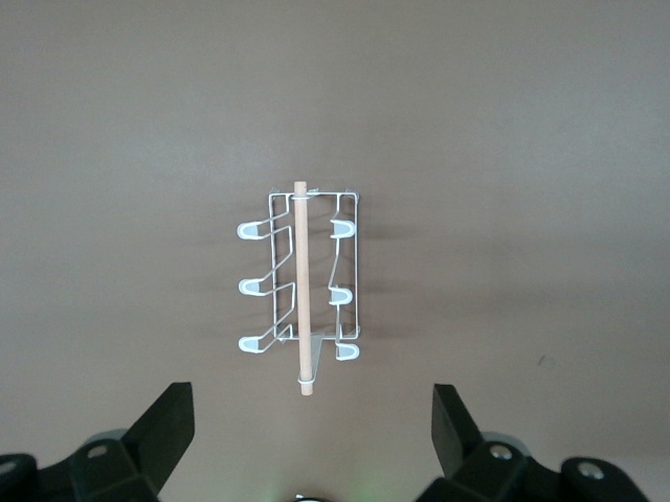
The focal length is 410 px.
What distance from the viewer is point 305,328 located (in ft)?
1.53

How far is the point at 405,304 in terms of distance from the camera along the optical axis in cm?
64.2

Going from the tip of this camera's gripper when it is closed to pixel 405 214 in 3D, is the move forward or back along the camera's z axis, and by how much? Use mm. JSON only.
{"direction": "forward", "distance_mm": 455}

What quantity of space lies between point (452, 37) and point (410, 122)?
132 millimetres

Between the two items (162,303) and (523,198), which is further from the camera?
(162,303)

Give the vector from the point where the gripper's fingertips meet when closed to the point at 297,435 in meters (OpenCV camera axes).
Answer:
(-0.058, 0.242, 0.518)

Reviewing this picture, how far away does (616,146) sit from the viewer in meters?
0.60

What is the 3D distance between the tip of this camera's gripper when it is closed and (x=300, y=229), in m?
0.30

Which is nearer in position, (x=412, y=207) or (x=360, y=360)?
(x=412, y=207)

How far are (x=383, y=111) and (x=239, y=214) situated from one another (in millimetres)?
267

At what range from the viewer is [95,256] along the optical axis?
0.64 m

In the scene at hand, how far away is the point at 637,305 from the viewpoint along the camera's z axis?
0.63m

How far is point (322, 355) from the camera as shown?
659 millimetres

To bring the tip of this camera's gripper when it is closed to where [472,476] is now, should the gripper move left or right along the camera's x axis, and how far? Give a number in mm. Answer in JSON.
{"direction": "right", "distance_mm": 42}

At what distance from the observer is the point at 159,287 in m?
0.65

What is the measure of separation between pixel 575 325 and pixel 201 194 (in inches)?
24.50

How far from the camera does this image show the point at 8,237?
641mm

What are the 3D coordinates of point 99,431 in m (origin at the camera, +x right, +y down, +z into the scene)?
(-0.409, 0.303, 0.691)

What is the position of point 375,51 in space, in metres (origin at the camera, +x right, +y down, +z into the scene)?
(0.053, -0.295, 0.583)

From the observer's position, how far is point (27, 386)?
0.68m

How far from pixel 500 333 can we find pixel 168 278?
538mm

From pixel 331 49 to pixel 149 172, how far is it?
32.9 centimetres

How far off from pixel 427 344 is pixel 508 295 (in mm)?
148

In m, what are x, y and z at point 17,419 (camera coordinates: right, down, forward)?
(-0.550, 0.282, 0.691)
